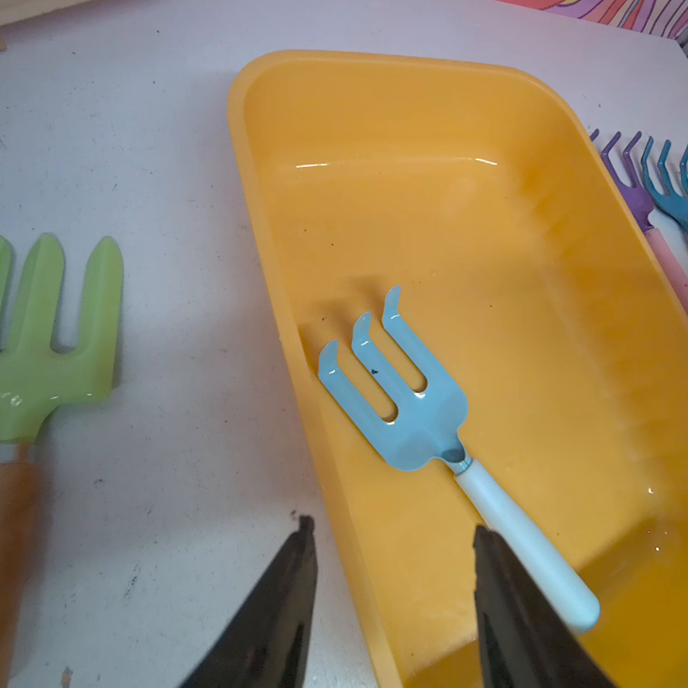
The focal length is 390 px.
Prompt: How big is the sideways gap from the hand to the storage box @ 436,65, and which way (m)?
Response: right: 0.029

Prompt: lateral offset of the hand rake @ 412,406 from the gripper fingers (m)?
Response: right: 0.013

Prompt: Along the gripper's forward direction, how far do the fingertips have left to the hand rake @ 412,406 (m)? Number only.
Response: 0.131

Prompt: Estimate the vertical offset, in the gripper frame, from the end-effector axis to the storage box @ 436,65. Use m.
Response: up: 0.119

Prompt: Depth reading at the storage box @ 436,65 (m)? Number only.
Response: 0.254

